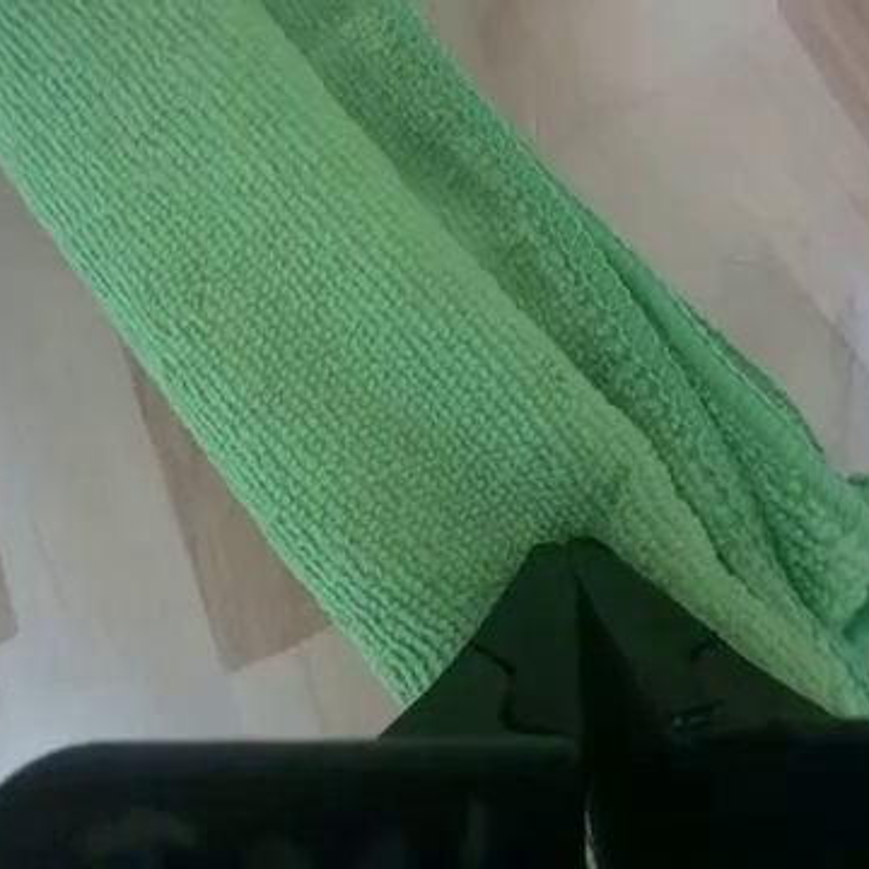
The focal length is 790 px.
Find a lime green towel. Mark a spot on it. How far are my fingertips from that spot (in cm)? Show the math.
Where the fingertips would meet: at (556, 571), depth ≈ 10.9 cm
Lime green towel: at (459, 397), depth ≈ 11.0 cm
Ahead = object depth − fingertip depth = 11.0 − 10.9 = 0.1 cm
Right of the fingertips ≈ -1.3 cm
Down from the fingertips ≈ -2.4 cm
Straight-line distance = √(ahead² + right² + down²) = √(0.1² + (-1.3)² + (-2.4)²) = 2.7 cm
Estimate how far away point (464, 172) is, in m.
0.12
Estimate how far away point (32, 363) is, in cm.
15.1
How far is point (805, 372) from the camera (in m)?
0.11
